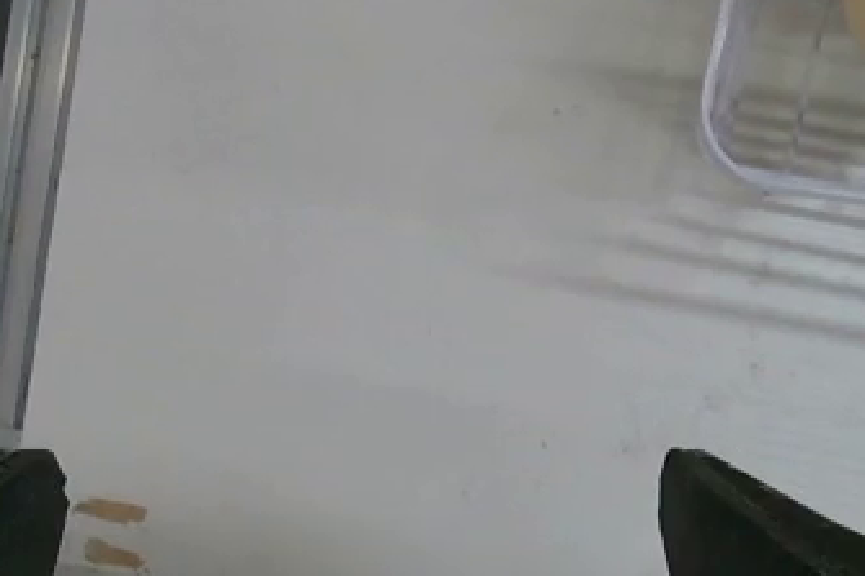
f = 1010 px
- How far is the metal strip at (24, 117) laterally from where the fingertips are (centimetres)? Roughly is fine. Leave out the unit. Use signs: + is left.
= +15
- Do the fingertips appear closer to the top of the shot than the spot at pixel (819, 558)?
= yes
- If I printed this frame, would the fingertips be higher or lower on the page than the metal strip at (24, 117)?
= lower
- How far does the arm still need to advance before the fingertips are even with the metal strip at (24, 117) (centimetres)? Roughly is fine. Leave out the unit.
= 27
